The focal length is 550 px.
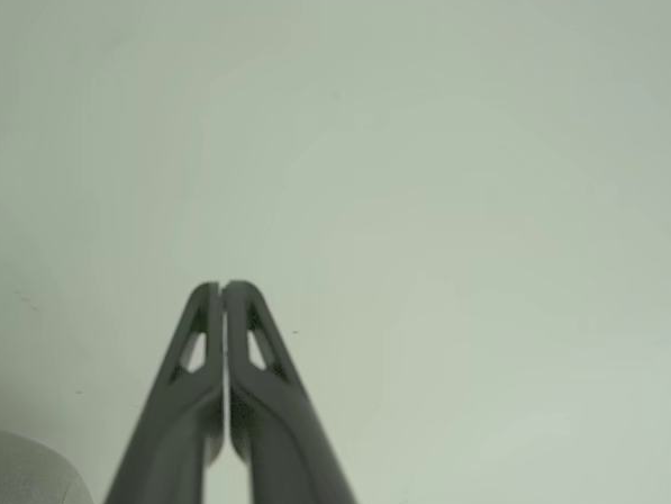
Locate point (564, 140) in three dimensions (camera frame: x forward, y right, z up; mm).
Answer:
(708, 260, 131)

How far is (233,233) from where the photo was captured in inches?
27.70

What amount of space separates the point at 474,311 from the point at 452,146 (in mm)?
264

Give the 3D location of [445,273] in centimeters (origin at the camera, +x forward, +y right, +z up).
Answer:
(79.5, 14.4, -2.9)

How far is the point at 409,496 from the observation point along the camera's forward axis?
109.2 centimetres

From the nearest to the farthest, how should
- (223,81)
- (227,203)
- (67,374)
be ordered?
(223,81)
(227,203)
(67,374)

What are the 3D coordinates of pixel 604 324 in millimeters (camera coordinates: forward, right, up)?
(893, 382, -105)

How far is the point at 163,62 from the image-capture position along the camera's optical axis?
22.40 inches

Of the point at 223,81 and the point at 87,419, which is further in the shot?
the point at 87,419

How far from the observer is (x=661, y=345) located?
932 mm

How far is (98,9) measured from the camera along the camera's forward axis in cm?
52.6

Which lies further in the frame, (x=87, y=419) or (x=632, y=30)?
(x=87, y=419)

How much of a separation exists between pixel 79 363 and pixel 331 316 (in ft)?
1.294

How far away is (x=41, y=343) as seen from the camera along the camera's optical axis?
2.485 ft

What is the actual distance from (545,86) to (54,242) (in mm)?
617

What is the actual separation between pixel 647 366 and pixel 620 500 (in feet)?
1.255

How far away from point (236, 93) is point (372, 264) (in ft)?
0.976

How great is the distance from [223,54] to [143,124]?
0.396 feet

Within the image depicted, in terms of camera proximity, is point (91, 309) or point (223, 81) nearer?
point (223, 81)

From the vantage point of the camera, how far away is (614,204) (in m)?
0.772

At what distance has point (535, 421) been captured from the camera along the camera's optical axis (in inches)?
39.51

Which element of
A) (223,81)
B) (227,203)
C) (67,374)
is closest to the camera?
(223,81)

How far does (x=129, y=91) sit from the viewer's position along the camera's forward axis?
578 mm
